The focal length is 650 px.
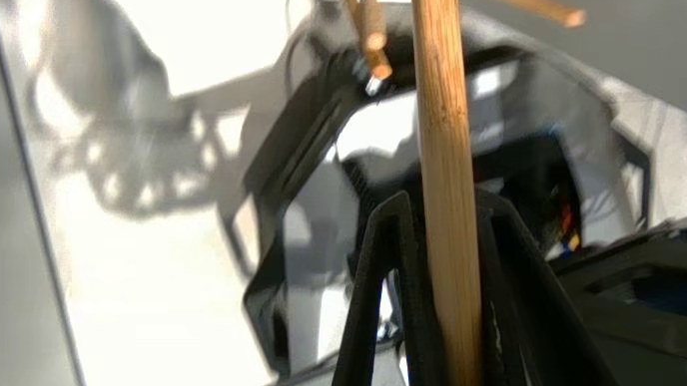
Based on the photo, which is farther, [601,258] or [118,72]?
[118,72]

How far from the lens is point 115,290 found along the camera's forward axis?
0.996m

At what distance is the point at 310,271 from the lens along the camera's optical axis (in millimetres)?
784

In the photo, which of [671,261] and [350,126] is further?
[350,126]

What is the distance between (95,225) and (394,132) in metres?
0.471

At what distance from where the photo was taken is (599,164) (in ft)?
2.727

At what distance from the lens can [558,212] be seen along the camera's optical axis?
0.849 meters

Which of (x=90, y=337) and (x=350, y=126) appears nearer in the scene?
(x=350, y=126)

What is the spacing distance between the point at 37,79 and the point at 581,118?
0.674 metres

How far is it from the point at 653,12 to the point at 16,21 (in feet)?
2.481

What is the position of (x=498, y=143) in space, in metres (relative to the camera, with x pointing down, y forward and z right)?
(-0.060, 0.784, 0.188)

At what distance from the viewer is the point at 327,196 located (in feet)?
2.442

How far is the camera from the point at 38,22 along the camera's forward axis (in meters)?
0.808

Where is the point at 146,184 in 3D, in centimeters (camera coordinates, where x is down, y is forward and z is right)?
(-1.0, 93.4, -27.8)

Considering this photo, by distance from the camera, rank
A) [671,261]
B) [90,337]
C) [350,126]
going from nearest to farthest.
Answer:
[671,261]
[350,126]
[90,337]

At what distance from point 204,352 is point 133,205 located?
29.5 cm

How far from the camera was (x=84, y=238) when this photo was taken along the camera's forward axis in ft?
3.110

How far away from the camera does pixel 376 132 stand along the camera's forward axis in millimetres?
746

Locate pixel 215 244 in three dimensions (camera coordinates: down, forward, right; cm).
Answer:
(8.2, 100.5, -19.8)

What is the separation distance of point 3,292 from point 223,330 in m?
0.476

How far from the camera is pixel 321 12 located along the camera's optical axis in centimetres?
89.7

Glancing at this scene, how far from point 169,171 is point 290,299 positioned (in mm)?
274

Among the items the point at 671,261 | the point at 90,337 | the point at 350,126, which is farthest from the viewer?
the point at 90,337
